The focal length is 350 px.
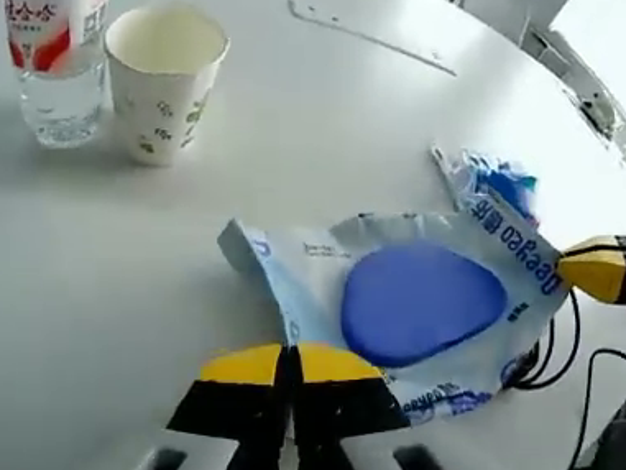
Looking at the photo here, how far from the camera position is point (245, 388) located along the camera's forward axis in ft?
0.268

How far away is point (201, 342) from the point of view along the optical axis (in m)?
0.162

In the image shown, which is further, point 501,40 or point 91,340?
point 501,40

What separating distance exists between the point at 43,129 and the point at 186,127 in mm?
94

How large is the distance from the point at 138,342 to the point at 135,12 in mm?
176

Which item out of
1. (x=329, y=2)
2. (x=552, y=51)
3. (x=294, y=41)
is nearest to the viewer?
(x=294, y=41)

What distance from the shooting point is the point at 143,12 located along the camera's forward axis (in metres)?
0.149

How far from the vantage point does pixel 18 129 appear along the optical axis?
0.163 m

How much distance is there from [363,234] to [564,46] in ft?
9.316

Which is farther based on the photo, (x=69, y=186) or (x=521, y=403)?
(x=521, y=403)

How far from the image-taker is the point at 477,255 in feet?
0.679

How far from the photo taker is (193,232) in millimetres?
189

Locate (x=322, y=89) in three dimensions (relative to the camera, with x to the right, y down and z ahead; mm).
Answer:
(11, -138, 311)

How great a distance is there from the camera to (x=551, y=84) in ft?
3.196

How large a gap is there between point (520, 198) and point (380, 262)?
24.5 cm

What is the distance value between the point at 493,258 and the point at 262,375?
17.4 cm

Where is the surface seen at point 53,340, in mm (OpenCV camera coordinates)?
(-123, 56, 128)

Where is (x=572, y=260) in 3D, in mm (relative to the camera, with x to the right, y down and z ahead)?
(158, 21, 168)

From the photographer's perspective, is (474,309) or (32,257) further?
(474,309)

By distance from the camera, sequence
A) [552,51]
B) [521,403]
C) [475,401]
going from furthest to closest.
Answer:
1. [552,51]
2. [521,403]
3. [475,401]

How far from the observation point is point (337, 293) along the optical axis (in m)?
0.179

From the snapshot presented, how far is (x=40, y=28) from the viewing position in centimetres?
10.0

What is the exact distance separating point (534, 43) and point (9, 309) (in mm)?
2634
